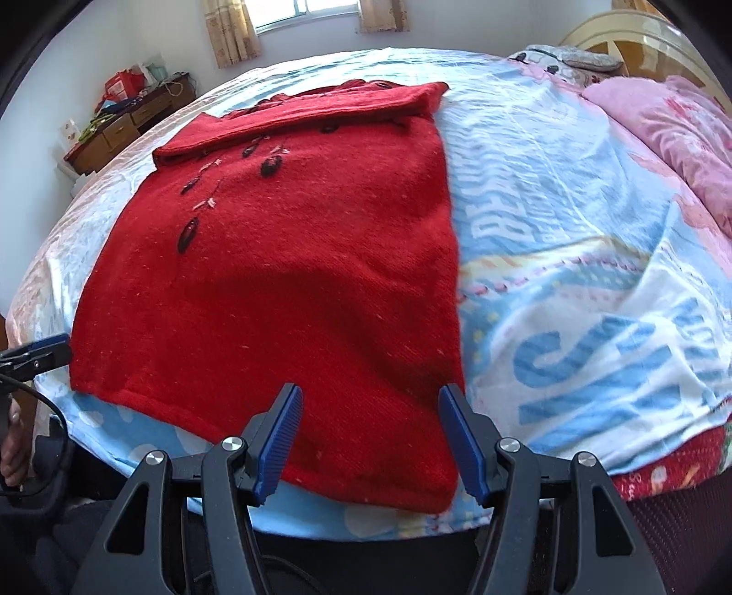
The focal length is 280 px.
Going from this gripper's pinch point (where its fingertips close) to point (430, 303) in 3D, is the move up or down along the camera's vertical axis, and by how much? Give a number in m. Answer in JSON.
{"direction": "up", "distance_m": 0.042}

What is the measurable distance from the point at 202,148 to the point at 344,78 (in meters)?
0.343

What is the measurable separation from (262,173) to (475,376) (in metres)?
0.212

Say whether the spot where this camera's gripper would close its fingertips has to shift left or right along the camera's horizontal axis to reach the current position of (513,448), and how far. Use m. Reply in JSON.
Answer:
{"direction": "right", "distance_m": 0.041}

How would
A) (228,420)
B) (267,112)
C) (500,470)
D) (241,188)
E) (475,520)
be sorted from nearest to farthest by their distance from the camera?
1. (500,470)
2. (475,520)
3. (228,420)
4. (241,188)
5. (267,112)

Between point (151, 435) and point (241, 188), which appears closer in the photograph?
point (151, 435)

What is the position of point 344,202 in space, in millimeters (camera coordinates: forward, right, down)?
(170, -16, -73)

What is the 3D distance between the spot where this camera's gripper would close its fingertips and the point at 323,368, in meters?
0.026

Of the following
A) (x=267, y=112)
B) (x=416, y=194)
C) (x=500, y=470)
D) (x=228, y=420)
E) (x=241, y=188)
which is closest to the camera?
(x=500, y=470)

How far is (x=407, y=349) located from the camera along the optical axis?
129 mm

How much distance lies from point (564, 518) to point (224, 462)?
9.4cm

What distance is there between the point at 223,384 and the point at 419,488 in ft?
0.377

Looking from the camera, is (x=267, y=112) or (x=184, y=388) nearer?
(x=184, y=388)

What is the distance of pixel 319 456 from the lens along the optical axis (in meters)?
0.118

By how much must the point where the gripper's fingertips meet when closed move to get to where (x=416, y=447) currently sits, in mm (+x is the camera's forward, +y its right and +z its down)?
(-17, 19, 21)

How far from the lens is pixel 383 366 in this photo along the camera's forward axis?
0.129 metres

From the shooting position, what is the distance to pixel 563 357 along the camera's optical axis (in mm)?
125

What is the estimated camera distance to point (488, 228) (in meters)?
0.158

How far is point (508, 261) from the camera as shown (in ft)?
0.482

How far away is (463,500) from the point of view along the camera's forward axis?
4.32 inches

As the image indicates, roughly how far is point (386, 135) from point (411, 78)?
325mm

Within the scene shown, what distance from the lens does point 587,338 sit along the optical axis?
124 millimetres

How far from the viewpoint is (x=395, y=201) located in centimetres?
16.6

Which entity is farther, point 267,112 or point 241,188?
point 267,112

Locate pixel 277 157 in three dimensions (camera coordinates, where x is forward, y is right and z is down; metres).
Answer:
(0.204, -0.079, -0.135)

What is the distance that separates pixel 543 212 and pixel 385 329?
0.465 ft

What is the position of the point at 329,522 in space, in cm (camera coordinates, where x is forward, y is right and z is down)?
(11.5, -2.0, 10.6)
